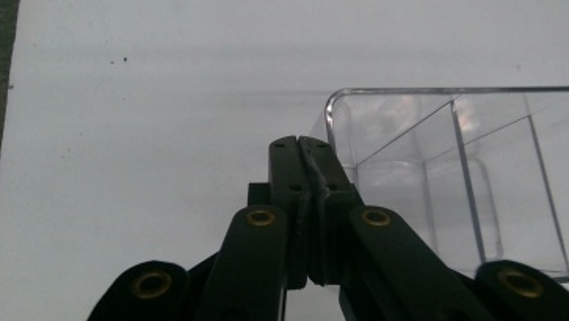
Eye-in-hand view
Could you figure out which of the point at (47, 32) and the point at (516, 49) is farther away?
point at (516, 49)

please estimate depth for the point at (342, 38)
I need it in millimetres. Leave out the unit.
222

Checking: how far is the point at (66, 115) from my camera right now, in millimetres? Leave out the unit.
189

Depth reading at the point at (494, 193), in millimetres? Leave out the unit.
214

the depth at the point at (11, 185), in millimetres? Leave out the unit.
177

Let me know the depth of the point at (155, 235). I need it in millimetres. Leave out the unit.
180

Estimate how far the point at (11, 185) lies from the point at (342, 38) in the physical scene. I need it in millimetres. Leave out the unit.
211

